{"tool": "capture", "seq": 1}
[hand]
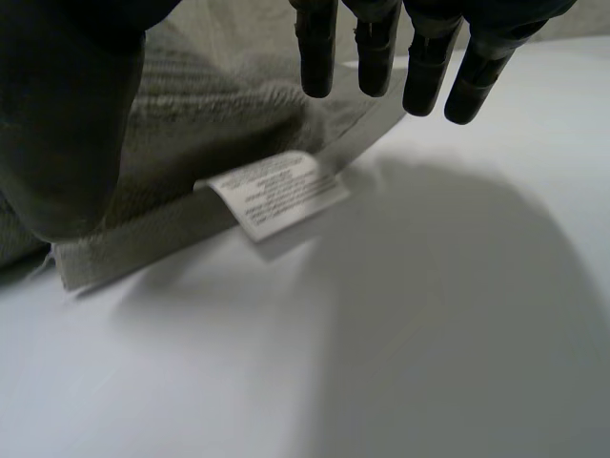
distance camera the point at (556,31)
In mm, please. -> Around 578 mm.
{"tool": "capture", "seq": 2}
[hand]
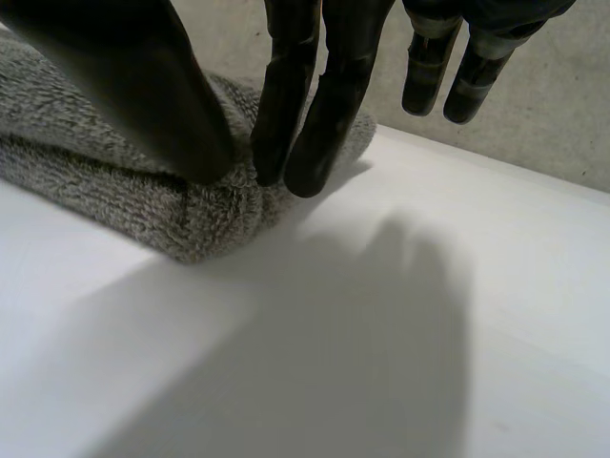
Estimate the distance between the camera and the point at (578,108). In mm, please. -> It's 506 mm away.
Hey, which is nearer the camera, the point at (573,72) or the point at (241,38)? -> That would be the point at (573,72).
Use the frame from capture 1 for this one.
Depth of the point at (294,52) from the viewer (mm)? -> I'd say 668 mm.
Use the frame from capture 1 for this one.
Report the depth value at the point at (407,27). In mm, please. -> 616 mm.
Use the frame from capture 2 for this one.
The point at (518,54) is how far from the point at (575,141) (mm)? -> I get 144 mm.
